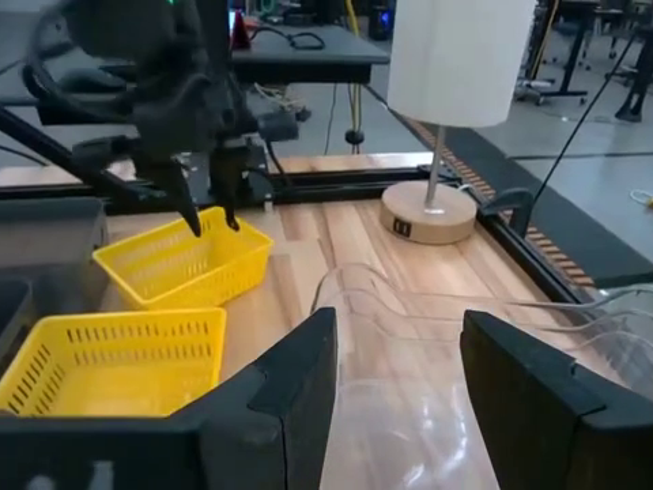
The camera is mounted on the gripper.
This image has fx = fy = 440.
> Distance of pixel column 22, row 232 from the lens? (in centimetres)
55.8 cm
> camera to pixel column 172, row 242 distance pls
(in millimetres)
512 mm
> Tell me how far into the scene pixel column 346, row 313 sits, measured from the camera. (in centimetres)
47.8 cm
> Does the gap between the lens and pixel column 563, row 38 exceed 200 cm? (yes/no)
yes
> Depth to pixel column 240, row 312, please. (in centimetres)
47.5 cm
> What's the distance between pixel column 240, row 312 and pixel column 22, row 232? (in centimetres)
29.9 cm
